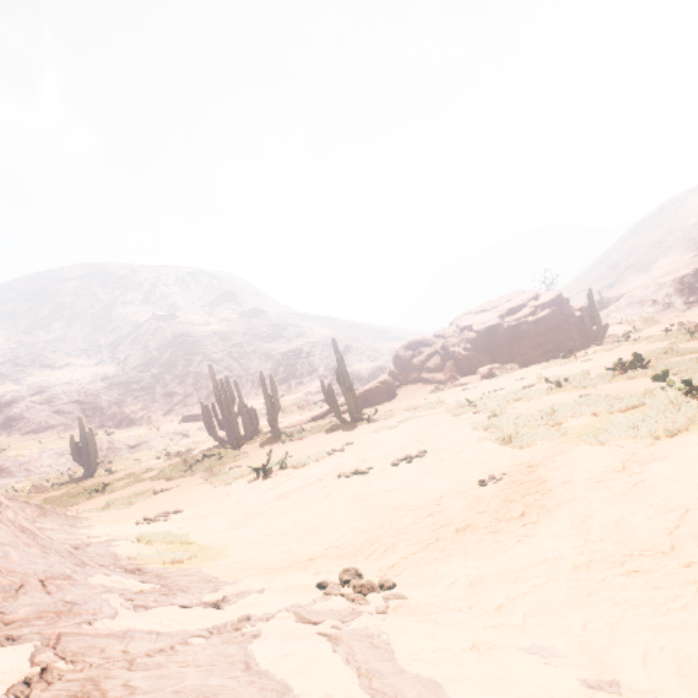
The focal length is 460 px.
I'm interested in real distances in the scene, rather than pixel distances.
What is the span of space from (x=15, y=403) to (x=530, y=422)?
68739 mm

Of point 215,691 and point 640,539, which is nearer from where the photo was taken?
point 215,691

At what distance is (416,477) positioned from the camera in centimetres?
697

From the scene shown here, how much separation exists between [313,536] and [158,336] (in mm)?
74745

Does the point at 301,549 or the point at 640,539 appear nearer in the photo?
the point at 640,539

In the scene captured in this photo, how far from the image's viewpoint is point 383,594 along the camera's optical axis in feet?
9.07

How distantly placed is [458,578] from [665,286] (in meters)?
41.0

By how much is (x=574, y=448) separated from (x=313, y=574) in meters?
4.12

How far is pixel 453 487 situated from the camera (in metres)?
5.80

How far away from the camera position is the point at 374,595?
2.75 m

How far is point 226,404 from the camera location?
28.9m

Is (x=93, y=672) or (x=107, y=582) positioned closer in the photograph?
(x=93, y=672)

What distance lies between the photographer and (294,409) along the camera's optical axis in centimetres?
4393

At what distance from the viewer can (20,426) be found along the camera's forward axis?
180 feet

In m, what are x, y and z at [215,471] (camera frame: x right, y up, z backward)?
(-4.05, -3.75, -13.83)

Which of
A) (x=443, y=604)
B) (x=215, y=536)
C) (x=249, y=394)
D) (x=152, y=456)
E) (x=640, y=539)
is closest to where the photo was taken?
(x=443, y=604)

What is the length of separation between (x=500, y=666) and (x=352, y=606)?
0.99 meters

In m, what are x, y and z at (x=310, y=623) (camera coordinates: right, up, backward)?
(-0.18, -1.32, -2.14)

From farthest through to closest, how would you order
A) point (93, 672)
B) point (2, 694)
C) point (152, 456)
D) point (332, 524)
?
1. point (152, 456)
2. point (332, 524)
3. point (93, 672)
4. point (2, 694)

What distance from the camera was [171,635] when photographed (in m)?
1.83

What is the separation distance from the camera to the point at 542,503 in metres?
4.43

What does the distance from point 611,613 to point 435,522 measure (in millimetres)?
2507

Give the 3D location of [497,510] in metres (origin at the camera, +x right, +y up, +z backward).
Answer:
(1.50, -1.65, -4.58)
